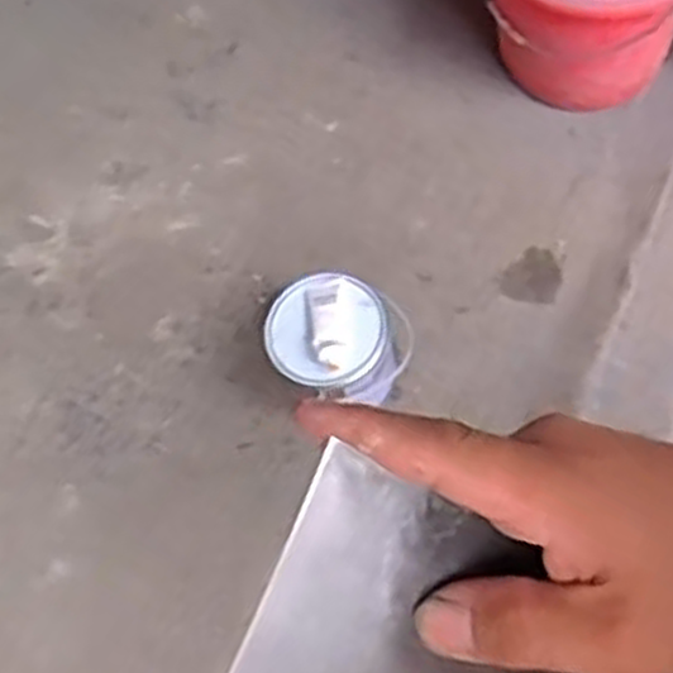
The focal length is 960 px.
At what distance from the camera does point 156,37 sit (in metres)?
1.794

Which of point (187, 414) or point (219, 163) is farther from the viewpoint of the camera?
point (219, 163)

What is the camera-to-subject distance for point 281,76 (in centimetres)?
172.1

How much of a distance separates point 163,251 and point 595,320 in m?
0.693

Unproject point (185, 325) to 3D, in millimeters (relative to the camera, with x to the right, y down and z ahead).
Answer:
(-218, -23, 1518)

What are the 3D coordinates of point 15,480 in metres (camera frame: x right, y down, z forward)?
(-0.423, 0.182, 1.471)

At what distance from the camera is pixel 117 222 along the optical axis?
163.7cm

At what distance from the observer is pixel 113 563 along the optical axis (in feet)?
4.637

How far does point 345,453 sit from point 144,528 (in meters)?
1.167

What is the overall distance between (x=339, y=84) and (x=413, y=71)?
0.133 metres

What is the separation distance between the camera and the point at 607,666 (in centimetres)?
28.0

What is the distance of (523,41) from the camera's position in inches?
56.95

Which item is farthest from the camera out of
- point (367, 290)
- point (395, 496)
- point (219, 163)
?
point (219, 163)

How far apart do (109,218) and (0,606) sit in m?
0.578

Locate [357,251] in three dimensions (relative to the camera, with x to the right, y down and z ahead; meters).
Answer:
(0.034, -0.137, 1.543)

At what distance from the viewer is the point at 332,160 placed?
160.4 cm

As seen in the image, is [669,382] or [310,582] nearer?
[310,582]

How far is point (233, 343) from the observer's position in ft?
4.932

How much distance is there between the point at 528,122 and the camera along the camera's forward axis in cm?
159.6

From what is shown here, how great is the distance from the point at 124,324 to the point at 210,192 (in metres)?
0.247

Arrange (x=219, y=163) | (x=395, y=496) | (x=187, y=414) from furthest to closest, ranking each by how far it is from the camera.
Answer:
(x=219, y=163)
(x=187, y=414)
(x=395, y=496)

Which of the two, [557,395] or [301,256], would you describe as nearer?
[557,395]

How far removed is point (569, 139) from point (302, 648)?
140.1 cm
